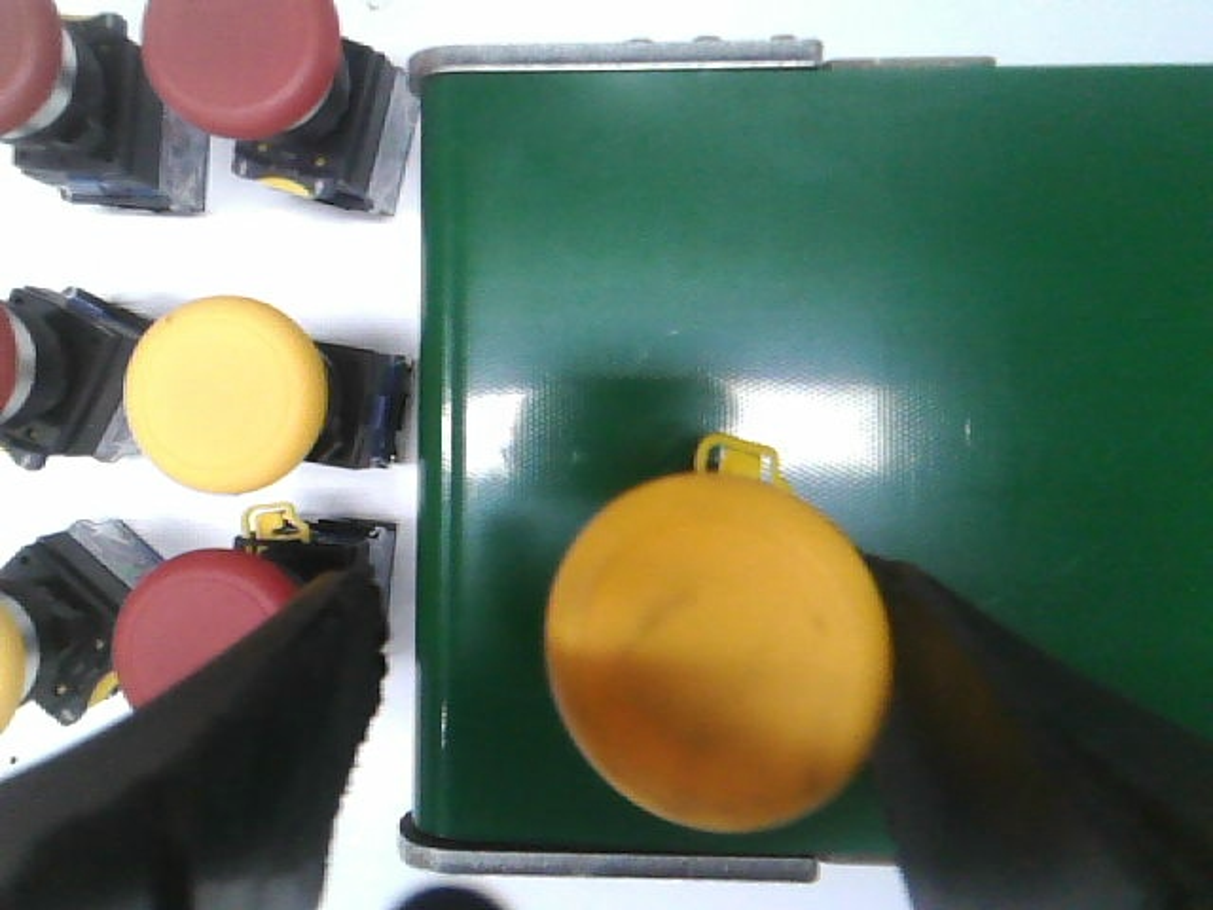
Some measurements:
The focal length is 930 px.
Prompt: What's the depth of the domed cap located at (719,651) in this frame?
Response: 4.2 inches.

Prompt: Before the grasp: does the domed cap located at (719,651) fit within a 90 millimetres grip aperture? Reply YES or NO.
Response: YES

